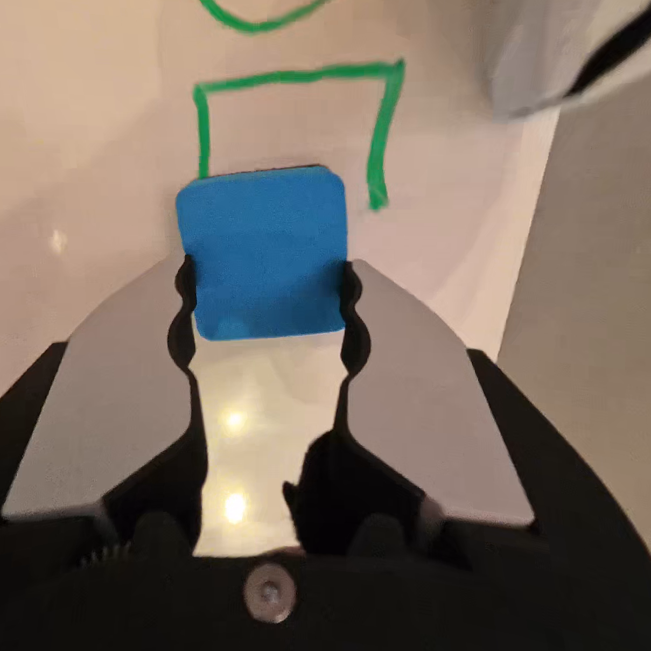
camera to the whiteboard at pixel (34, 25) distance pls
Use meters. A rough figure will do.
0.11 meters.
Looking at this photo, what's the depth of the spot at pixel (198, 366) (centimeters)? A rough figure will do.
17 centimeters.
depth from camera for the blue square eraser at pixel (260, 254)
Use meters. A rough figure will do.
0.13 meters.
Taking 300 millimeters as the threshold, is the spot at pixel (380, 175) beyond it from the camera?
No.
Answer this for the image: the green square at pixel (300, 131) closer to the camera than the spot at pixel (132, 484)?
No.
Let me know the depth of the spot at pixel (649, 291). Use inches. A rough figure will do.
7 inches.
